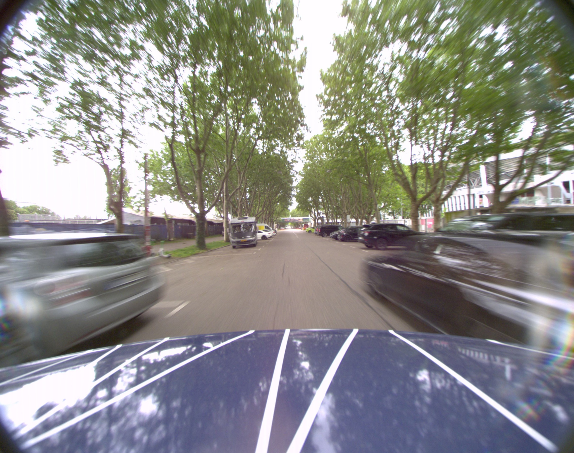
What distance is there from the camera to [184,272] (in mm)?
8761

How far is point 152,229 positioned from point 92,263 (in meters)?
23.3

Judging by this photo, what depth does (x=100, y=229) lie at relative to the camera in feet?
54.4

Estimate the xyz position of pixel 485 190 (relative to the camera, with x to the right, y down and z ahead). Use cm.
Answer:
(6289, -1200, 6422)

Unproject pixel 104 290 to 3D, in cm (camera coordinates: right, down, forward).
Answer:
(-236, 79, 259)

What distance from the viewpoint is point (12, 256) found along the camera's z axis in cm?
228

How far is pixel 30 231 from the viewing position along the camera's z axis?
480 inches

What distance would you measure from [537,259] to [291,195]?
55534mm

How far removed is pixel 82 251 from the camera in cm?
258

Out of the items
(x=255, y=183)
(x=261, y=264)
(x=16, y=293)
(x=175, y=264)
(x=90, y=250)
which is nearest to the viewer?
(x=16, y=293)

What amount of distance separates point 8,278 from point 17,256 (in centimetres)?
25

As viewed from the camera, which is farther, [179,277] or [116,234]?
[116,234]

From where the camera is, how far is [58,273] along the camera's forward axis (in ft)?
7.40

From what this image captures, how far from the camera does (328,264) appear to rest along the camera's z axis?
350 inches

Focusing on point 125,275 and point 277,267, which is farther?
point 277,267

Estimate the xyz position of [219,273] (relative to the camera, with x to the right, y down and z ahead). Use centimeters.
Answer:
(-273, 176, 799)

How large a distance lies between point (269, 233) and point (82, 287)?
2571 centimetres

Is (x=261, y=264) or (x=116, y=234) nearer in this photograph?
(x=261, y=264)

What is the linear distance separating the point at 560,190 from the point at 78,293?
8865cm

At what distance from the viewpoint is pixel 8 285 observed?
212 cm

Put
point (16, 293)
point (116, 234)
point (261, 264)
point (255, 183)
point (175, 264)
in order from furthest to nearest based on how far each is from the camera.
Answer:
point (255, 183) → point (116, 234) → point (175, 264) → point (261, 264) → point (16, 293)

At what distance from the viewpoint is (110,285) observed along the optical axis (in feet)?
8.86

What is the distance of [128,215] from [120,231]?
1479 cm
